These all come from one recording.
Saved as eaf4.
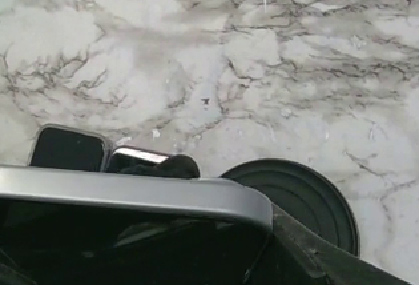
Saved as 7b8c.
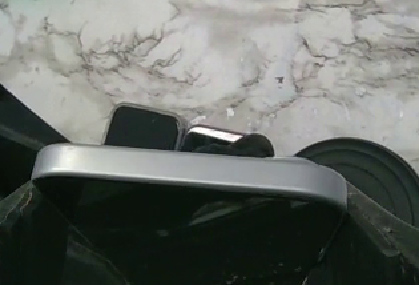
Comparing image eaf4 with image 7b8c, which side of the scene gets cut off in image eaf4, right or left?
Left.
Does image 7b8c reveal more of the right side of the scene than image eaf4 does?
No.
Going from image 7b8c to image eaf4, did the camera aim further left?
No.
